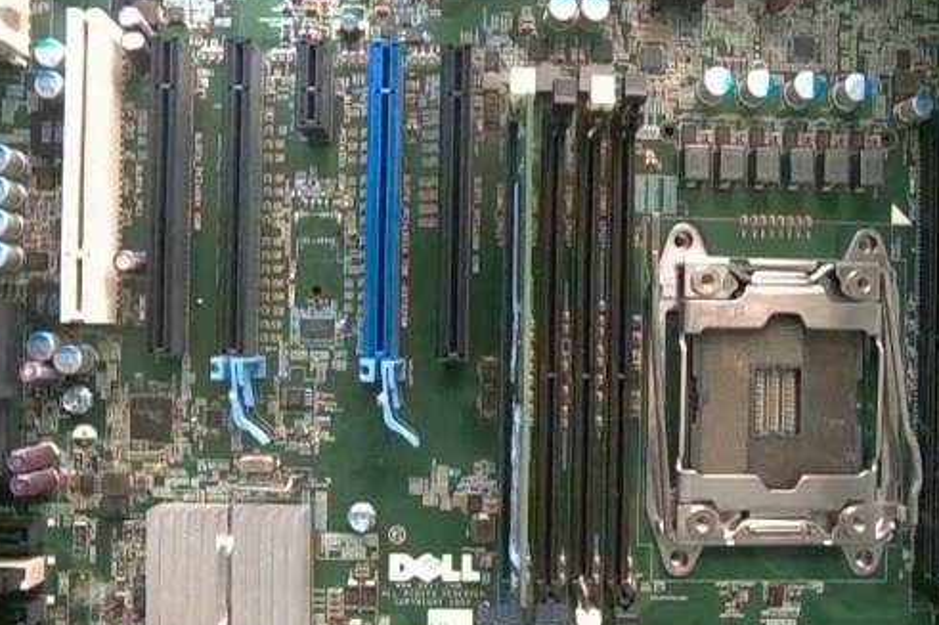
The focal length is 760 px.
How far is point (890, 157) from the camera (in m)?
0.228
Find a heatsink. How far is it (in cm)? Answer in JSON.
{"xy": [228, 578], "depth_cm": 21.3}
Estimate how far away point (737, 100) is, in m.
0.226
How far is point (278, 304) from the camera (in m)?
0.222
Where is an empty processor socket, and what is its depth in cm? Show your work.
Pixel: (779, 390)
Opposite edges: (770, 545), (782, 261)
Size in the image = √((782 − 770)² + (545 − 261)²) = 284 px
Physical size ≈ 8.4 cm
Depth = focal length × physical size / size in the image = 760 × 8.4 / 284 = 22.5 cm
